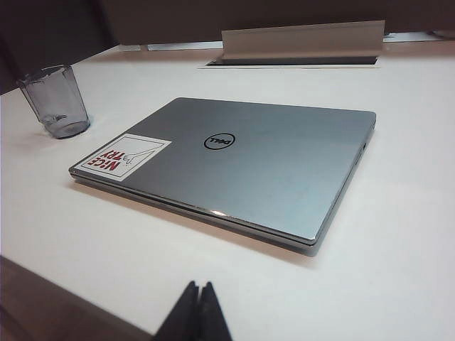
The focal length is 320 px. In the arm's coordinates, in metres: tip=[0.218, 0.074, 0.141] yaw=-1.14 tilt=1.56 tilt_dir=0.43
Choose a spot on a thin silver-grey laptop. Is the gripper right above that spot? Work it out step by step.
Thin silver-grey laptop: at (258, 170)
Where the gripper would land: below the image
Offset right in the image ≈ 0.018 m
Offset up in the image ≈ 0.226 m
Image right, in the arm's axes = (cos(yaw), sin(yaw)) = (cos(-1.14), sin(-1.14)) = (0.418, -0.909)
Image up, in the arm's axes = (-sin(yaw), cos(yaw)) = (0.909, 0.418)
Move = offset right × image right + offset up × image up = 0.018 × (0.418, -0.909) + 0.226 × (0.909, 0.418) = (0.213, 0.078) m
Target = tip + move = (0.218, 0.074) + (0.213, 0.078) = (0.431, 0.152) m
Distance to move = √(0.213² + 0.078²) = 0.227 m
Lined up (within 0.02 m)? 0.227 ≥ 0.02, so no
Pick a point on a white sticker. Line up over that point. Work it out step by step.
White sticker: at (126, 153)
Where the gripper would land: below the image
Offset right in the image ≈ -0.150 m
Offset up in the image ≈ 0.304 m
Image right, in the arm's axes = (cos(yaw), sin(yaw)) = (cos(-1.14), sin(-1.14)) = (0.418, -0.909)
Image up, in the arm's axes = (-sin(yaw), cos(yaw)) = (0.909, 0.418)
Move = offset right × image right + offset up × image up = -0.150 × (0.418, -0.909) + 0.304 × (0.909, 0.418) = (0.214, 0.263) m
Target = tip + move = (0.218, 0.074) + (0.214, 0.263) = (0.432, 0.337) m
Distance to move = √(0.214² + 0.263²) = 0.339 m
Lined up before moving (within 0.02 m)? 0.339 ≥ 0.02, so no
